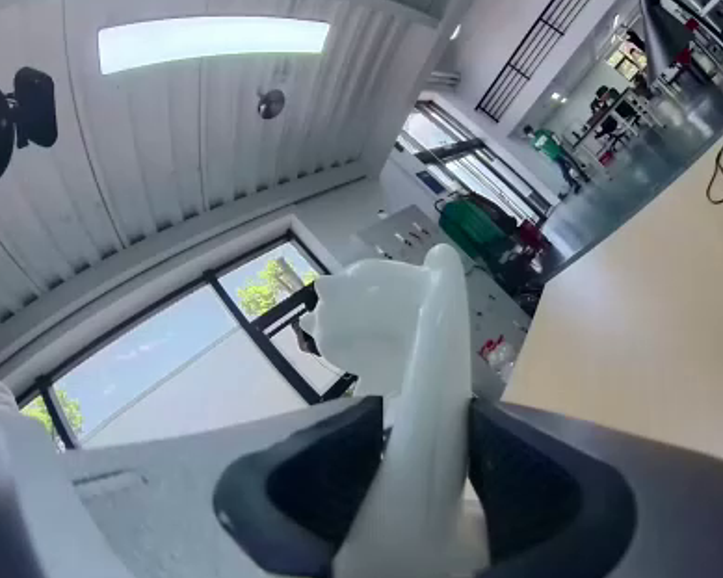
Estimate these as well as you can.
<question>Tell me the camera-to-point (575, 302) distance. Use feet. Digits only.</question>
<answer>2.0</answer>
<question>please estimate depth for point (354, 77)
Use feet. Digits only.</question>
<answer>6.2</answer>
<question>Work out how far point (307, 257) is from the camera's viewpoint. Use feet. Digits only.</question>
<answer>8.4</answer>
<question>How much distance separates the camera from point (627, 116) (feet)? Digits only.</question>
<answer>8.5</answer>
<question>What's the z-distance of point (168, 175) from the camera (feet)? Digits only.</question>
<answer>5.3</answer>
